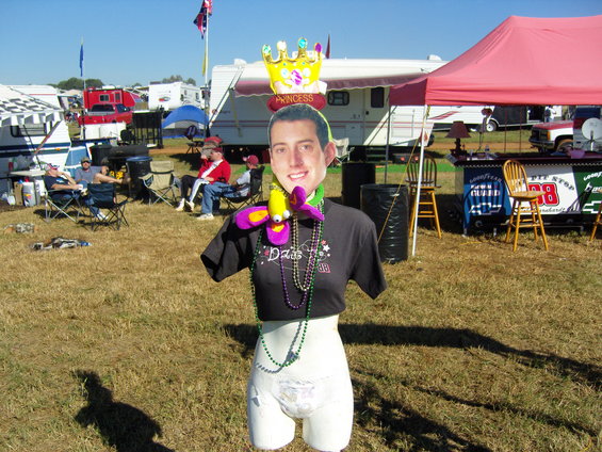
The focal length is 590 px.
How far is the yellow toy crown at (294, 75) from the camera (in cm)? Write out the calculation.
Endpoints: (301, 37), (301, 103)
Real span ~ 19.3 cm
Apparent span = 103 - 37 = 66 px
Distance = focal length * real span / apparent span = 590 * 19.3 / 66 = 172.5 cm
